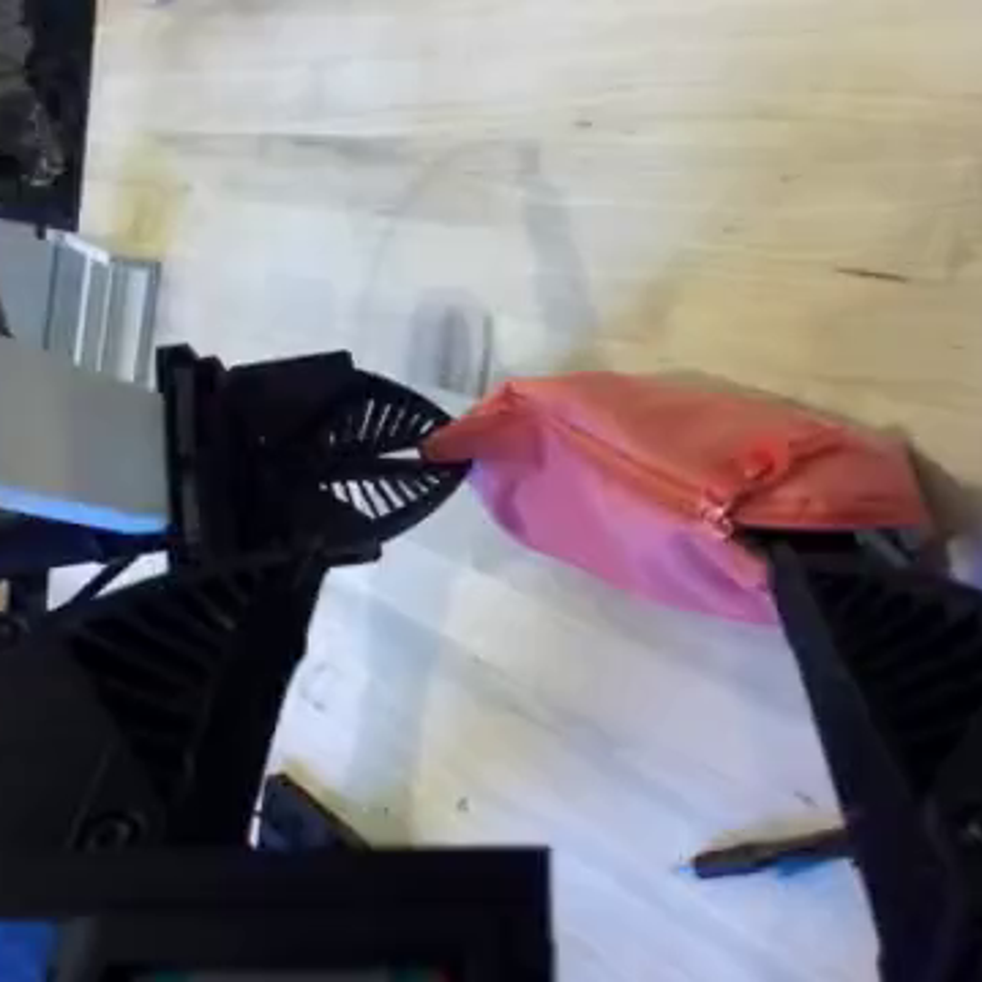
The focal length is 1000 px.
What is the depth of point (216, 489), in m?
0.40
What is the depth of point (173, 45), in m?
0.80
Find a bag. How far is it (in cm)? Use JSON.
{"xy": [677, 492], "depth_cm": 34.5}
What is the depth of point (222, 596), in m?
0.16
